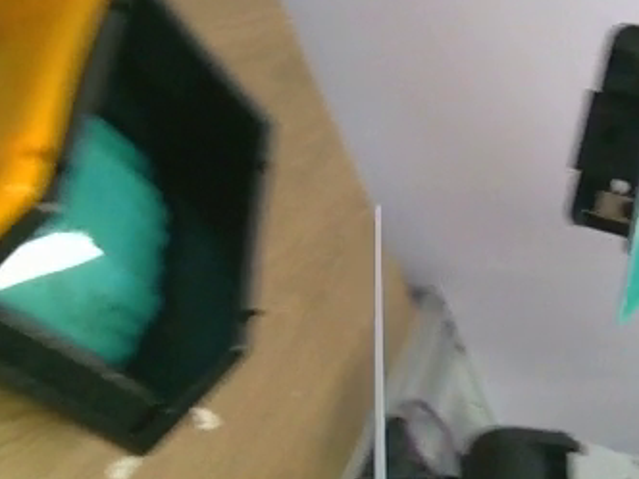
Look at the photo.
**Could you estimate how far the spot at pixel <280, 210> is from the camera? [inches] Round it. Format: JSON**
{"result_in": 22}

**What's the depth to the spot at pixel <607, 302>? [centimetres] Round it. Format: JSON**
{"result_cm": 73}

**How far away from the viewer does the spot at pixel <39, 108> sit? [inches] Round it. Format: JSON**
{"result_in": 11}

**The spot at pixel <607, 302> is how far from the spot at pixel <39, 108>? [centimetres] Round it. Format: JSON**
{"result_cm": 61}

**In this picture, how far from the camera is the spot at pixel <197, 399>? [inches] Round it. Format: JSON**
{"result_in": 13}

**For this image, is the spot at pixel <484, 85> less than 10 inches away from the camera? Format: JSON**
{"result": false}

